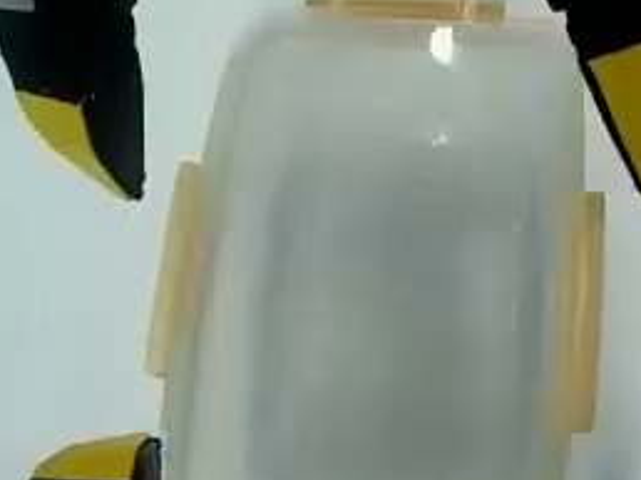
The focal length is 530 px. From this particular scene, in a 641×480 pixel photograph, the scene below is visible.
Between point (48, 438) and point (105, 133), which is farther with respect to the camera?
point (48, 438)

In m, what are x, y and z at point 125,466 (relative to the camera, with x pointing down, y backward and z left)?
(0.043, -0.090, 0.039)

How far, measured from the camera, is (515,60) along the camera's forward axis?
21.0cm

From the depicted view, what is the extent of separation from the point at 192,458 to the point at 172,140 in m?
0.14

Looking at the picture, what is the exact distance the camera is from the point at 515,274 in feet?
0.63

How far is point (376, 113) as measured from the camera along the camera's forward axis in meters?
0.22

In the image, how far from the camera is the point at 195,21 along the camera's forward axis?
0.839 ft

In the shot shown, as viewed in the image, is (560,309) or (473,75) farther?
(473,75)

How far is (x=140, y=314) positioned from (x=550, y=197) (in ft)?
0.60

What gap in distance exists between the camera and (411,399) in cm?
19.2

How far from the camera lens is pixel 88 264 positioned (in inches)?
9.42

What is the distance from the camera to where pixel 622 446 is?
16.7 centimetres

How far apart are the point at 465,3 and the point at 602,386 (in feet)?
0.49

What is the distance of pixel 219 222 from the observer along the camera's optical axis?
22.6cm

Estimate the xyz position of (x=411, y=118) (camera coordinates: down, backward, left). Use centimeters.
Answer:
(-5.1, -21.5, -3.7)

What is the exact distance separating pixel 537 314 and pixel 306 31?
16.4cm

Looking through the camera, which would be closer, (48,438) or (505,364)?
(505,364)
